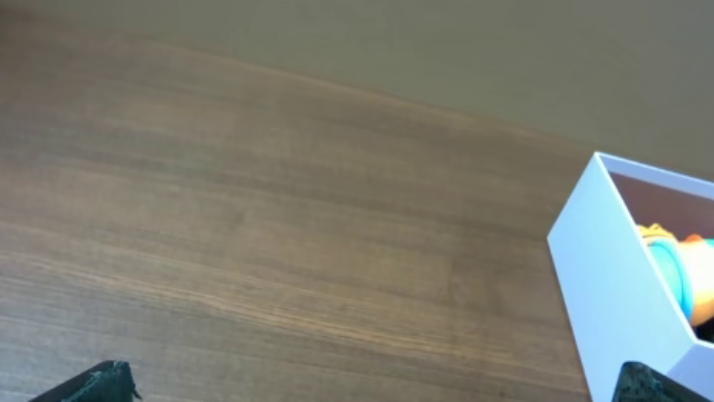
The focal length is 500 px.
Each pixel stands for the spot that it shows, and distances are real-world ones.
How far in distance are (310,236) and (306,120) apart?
7.20 inches

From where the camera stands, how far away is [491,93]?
60.2cm

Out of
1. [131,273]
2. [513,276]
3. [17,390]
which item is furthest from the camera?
[513,276]

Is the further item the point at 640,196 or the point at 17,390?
the point at 640,196

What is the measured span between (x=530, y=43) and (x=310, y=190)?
32.5 cm

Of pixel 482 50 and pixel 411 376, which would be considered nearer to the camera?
pixel 411 376

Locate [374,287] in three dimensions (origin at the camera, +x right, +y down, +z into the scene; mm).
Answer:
(13, 60, 346)

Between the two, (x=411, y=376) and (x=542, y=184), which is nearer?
(x=411, y=376)

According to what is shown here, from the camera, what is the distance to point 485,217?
444mm

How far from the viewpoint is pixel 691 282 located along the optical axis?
276 millimetres

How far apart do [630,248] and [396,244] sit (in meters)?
0.16

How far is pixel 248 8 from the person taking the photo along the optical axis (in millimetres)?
579

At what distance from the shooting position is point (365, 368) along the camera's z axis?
29.0 centimetres

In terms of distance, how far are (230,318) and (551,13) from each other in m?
0.47

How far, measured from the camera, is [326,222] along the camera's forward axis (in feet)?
1.29

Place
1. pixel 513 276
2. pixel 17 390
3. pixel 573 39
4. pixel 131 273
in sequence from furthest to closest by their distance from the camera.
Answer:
pixel 573 39 → pixel 513 276 → pixel 131 273 → pixel 17 390

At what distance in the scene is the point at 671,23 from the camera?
53.4 centimetres

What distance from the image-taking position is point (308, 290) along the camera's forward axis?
33.1 cm

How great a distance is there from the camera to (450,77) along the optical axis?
0.60 metres

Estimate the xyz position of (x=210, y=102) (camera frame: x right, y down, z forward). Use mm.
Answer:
(-147, -99, 509)

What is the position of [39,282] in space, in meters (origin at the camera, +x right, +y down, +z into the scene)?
(-0.184, 0.048, 0.294)

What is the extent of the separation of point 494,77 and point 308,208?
0.32 meters

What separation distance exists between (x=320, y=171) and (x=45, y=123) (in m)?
0.23
